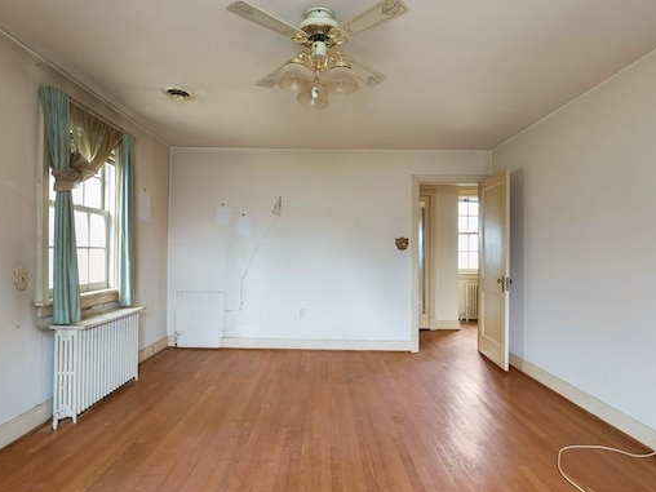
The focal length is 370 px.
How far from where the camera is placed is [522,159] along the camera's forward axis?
4.06 metres

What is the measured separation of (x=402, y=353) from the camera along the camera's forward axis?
4678 millimetres

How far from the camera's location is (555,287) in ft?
11.4

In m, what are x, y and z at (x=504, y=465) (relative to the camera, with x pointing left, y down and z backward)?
(-1.03, 1.29, -2.24)

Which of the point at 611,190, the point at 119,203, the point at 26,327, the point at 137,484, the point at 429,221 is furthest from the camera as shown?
the point at 429,221

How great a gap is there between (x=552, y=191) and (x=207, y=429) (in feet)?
11.7

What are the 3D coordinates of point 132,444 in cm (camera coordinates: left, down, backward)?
(125, 127, -233)

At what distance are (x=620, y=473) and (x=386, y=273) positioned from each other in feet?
9.51

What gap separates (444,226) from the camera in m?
6.18

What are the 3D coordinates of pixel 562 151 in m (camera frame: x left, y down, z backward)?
(-2.07, -0.84, -3.40)

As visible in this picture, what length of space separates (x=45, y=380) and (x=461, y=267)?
6328 millimetres

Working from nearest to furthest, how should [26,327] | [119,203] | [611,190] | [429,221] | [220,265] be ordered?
[26,327]
[611,190]
[119,203]
[220,265]
[429,221]

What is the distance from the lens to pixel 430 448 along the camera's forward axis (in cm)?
240

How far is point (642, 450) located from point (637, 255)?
4.11 ft

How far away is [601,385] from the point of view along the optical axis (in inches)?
115

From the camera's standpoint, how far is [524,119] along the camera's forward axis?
3686 mm

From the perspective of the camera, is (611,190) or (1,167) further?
(611,190)

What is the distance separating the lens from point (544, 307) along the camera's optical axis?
365 cm

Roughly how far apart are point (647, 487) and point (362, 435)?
1552 mm

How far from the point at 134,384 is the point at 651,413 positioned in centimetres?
398

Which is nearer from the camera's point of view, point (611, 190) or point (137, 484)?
point (137, 484)

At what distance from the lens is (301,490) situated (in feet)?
6.37
